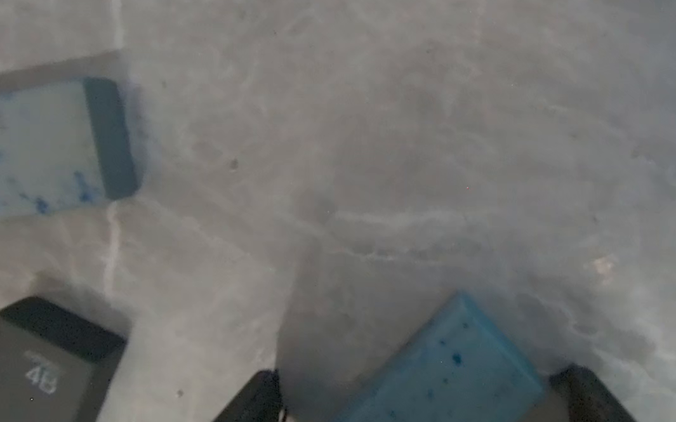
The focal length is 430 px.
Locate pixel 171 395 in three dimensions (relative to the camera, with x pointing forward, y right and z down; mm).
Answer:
(117, -37, 40)

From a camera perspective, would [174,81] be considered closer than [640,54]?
No

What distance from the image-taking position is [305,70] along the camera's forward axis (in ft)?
0.313

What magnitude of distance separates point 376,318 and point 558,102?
0.201ft

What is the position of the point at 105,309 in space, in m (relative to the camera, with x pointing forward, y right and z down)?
(0.117, -0.053, 0.020)

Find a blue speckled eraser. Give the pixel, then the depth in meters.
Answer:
[433, 411], 0.093 meters

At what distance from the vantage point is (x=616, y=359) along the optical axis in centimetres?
9.1

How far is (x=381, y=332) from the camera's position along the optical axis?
103 mm

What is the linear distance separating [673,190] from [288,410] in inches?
3.94

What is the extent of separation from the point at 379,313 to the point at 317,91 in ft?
0.162

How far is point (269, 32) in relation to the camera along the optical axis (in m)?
0.095

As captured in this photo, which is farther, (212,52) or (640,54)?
(212,52)

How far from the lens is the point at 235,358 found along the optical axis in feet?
0.367

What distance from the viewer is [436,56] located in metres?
0.088

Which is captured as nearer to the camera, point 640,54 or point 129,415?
point 640,54

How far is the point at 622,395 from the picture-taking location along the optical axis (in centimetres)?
9.2

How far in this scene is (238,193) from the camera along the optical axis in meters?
0.104

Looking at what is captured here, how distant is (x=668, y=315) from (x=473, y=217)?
0.159 ft
